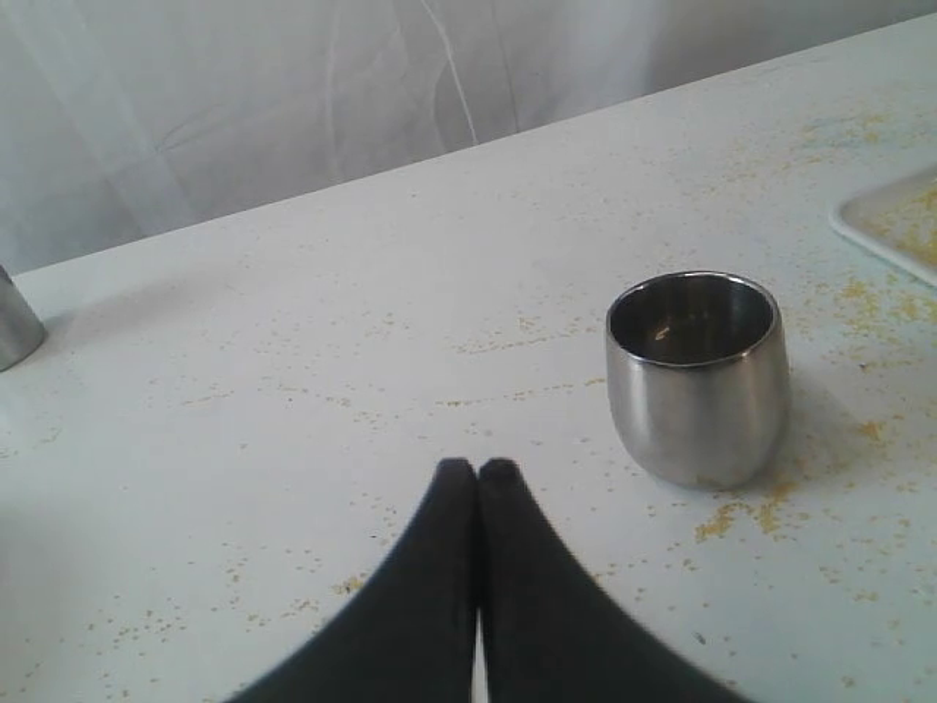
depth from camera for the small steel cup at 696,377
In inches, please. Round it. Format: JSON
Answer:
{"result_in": 11}
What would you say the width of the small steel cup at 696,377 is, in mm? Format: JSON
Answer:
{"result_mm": 70}
